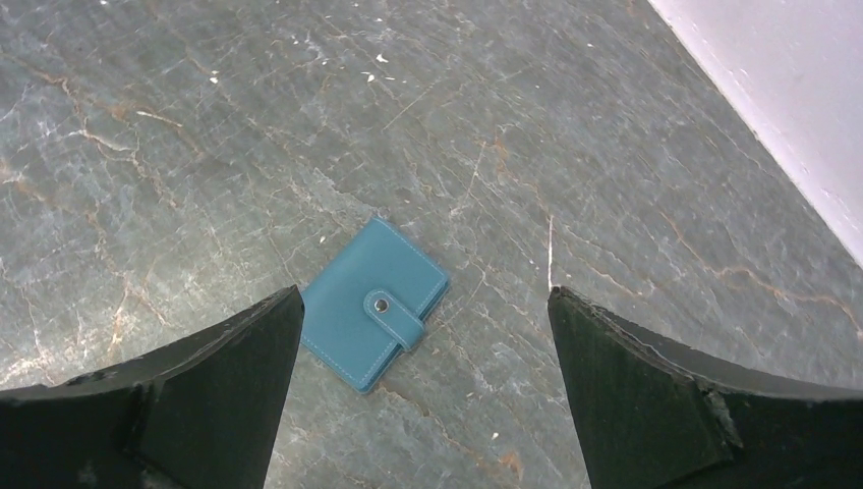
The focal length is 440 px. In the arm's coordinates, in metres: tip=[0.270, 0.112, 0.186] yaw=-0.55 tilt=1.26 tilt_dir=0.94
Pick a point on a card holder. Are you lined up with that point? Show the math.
Card holder: at (372, 295)
Going straight down, the gripper lands at: (367, 354)
Error right in the picture ≈ 0.002 m
Error up in the picture ≈ 0.040 m
Picture right, in the arm's axes = (cos(yaw), sin(yaw)) = (cos(-0.55), sin(-0.55)) = (0.853, -0.523)
Picture up, in the arm's axes = (-sin(yaw), cos(yaw)) = (0.523, 0.853)
Move = error right · picture right + error up · picture up = 0.002 · (0.853, -0.523) + 0.040 · (0.523, 0.853) = (0.023, 0.033) m
Target = tip + move = (0.270, 0.112) + (0.023, 0.033) = (0.293, 0.145) m
Length of the move = √(0.023² + 0.033²) = 0.040 m
Lined up (within 0.02 m)? 0.040 ≥ 0.02, so no
